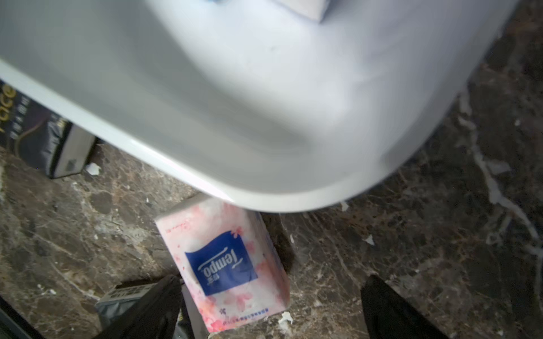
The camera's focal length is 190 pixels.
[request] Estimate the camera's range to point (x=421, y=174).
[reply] 11.7cm
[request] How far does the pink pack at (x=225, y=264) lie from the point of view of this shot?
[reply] 10.3cm
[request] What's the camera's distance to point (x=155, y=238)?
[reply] 13.7cm
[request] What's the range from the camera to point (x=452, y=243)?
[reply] 12.2cm
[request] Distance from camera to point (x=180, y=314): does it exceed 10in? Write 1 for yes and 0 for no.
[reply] 0
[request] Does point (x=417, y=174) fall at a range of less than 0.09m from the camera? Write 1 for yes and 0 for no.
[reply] 0
